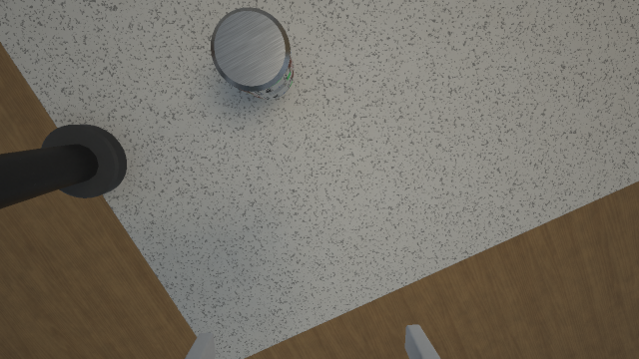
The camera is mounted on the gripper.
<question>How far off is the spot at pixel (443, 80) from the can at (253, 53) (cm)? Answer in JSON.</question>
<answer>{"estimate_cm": 25.3}</answer>
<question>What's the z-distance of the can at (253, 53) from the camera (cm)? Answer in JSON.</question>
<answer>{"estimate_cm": 24.1}</answer>
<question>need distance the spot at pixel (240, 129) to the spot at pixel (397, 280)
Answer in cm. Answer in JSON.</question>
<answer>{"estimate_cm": 30.9}</answer>
